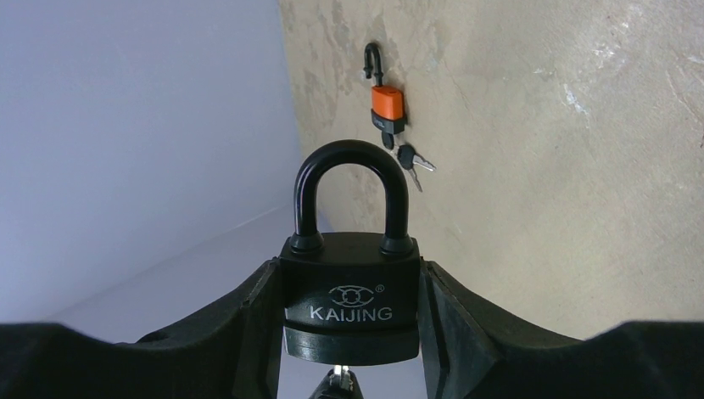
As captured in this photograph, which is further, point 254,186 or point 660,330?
point 254,186

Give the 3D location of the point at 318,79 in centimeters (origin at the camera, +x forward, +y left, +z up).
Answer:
(56.9, 5.1, 18.4)

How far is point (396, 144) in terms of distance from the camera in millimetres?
445

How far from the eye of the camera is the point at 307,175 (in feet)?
0.434

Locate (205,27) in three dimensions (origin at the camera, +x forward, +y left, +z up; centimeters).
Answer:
(55.4, 21.9, 25.7)

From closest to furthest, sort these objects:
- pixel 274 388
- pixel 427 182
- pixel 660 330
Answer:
pixel 660 330 → pixel 274 388 → pixel 427 182

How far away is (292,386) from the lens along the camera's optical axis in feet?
2.515

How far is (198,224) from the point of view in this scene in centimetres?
88.6

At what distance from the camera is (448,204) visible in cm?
40.4

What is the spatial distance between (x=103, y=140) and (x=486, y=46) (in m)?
0.608

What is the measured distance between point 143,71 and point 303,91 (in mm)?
247

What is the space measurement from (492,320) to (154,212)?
2.725ft

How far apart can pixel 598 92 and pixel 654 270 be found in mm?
119

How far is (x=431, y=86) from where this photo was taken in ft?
1.110

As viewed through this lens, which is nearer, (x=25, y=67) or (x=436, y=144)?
(x=436, y=144)

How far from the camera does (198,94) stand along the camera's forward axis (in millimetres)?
631

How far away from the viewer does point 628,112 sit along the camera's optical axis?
20.0 cm

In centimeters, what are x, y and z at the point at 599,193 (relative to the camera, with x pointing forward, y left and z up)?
(23.7, -16.3, 0.4)

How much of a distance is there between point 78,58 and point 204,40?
0.167m

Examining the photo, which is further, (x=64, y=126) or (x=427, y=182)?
(x=64, y=126)

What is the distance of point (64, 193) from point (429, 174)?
0.633 m

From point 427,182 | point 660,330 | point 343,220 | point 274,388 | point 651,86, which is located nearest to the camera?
point 660,330

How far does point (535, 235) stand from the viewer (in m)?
0.307
